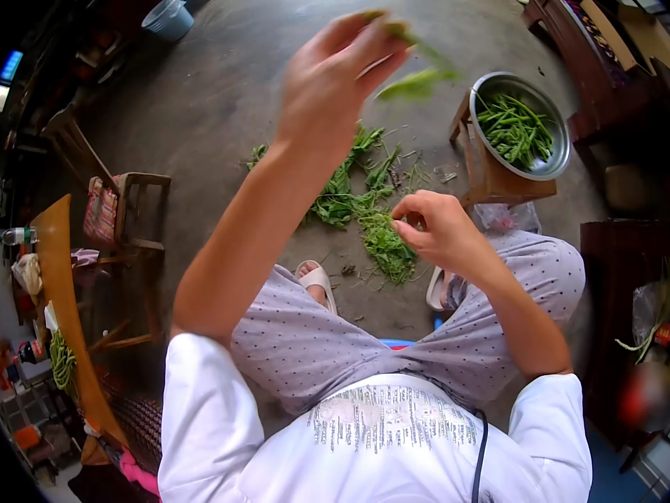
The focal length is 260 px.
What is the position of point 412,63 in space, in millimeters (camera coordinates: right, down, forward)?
(267, -682, 719)

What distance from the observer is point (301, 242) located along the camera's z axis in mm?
855

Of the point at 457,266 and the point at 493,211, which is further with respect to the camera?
the point at 493,211

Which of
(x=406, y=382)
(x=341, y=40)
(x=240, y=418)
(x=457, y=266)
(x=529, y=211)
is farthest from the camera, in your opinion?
(x=529, y=211)

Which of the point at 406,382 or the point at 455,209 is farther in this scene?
the point at 406,382

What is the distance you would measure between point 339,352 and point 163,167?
110.9 cm

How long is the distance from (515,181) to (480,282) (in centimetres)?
38.0

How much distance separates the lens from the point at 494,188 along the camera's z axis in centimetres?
46.6

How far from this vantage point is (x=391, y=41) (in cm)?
13.6

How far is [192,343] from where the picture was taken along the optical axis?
0.209 m

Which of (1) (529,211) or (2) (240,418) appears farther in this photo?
(1) (529,211)

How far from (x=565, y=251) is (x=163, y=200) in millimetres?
1309

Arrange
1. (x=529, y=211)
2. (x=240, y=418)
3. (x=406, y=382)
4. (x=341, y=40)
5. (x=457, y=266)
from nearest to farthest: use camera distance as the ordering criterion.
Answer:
(x=341, y=40) < (x=240, y=418) < (x=457, y=266) < (x=406, y=382) < (x=529, y=211)

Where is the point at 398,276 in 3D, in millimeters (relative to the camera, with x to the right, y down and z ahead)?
(196, 77, 786)

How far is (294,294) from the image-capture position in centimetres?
46.8

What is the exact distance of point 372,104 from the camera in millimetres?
783

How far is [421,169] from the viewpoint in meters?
0.757

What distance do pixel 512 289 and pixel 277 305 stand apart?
338mm

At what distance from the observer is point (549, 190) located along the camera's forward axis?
0.436m

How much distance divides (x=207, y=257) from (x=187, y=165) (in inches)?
37.22

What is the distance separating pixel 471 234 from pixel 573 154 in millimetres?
983

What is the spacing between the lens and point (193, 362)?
0.631 feet

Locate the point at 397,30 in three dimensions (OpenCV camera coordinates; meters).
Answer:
(0.041, -0.159, 0.130)
